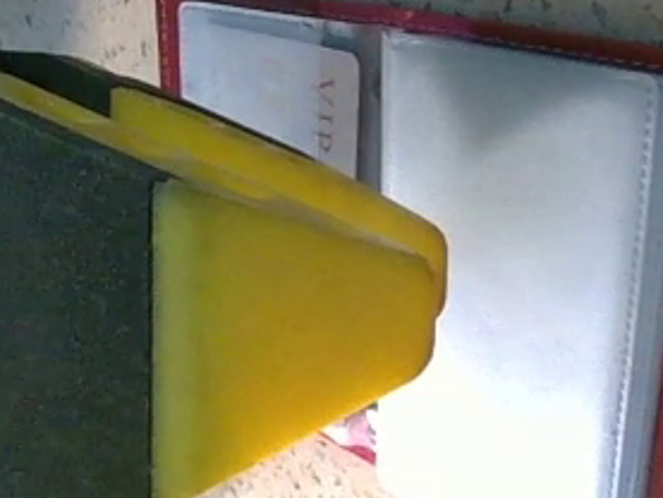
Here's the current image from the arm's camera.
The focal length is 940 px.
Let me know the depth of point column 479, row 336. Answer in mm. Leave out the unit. 174
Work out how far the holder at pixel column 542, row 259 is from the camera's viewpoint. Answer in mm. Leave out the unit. 158
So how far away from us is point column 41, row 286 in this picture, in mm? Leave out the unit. 97
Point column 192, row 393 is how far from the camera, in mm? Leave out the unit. 97
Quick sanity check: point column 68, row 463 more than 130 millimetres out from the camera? no
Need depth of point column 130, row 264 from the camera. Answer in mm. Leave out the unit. 96
